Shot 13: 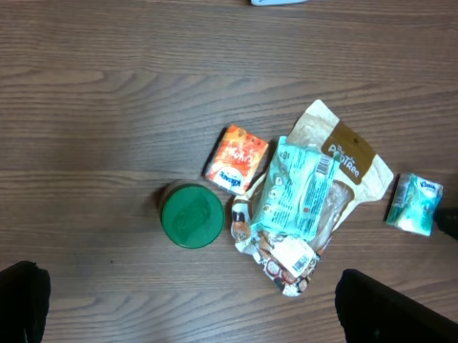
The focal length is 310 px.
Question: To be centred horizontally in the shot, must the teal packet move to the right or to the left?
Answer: left

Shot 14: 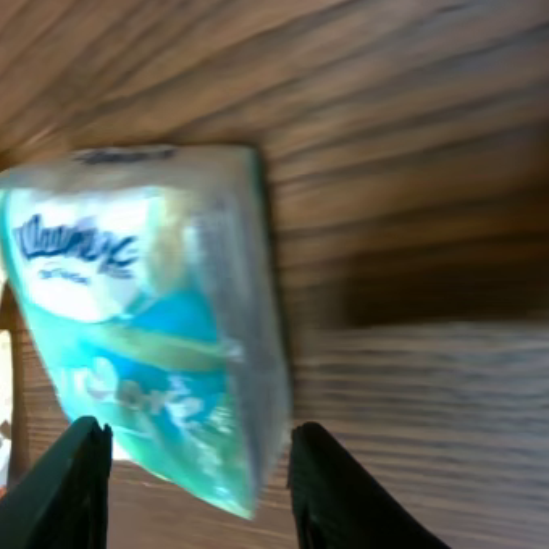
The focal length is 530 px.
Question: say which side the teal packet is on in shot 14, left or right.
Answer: left

